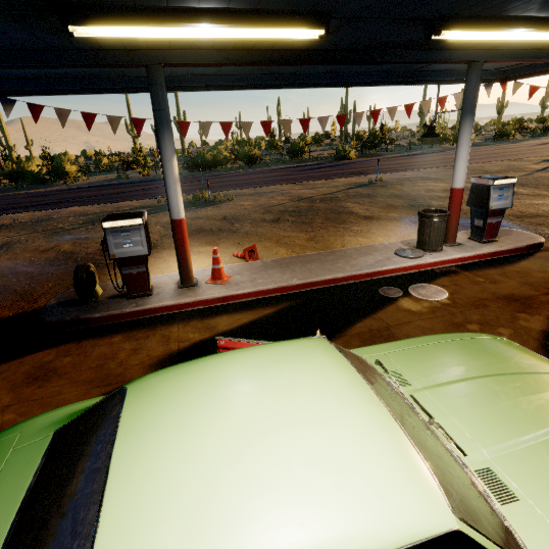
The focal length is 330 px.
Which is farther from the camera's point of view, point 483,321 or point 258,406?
point 483,321

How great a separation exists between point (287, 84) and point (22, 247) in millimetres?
9219

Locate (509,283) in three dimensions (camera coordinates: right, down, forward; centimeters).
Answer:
(455, 15, 647)

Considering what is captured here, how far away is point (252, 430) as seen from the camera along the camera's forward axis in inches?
70.0

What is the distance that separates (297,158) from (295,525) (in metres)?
29.7

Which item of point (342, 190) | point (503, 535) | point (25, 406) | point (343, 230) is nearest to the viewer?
point (503, 535)

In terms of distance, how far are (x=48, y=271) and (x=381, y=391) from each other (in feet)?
28.5

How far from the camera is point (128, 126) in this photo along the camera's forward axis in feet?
165

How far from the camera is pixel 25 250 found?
965 centimetres

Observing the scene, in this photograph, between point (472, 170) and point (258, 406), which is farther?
point (472, 170)

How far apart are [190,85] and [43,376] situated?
21.2 feet

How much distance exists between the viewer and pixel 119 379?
4407 millimetres

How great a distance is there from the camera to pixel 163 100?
5192 mm

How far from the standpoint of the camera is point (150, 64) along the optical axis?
493 centimetres

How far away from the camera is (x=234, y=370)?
7.30ft

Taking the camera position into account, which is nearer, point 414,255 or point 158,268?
point 414,255

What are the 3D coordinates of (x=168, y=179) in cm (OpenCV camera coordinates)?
(-188, -171, 566)

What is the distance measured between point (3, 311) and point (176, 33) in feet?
20.0

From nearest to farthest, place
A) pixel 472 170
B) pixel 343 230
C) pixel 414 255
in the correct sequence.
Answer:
pixel 414 255, pixel 343 230, pixel 472 170

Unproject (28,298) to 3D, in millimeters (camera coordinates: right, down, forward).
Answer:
(-5237, 495, 6835)

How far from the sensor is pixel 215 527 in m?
1.39

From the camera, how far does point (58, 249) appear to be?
9.59m

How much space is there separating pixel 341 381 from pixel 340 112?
59057 millimetres
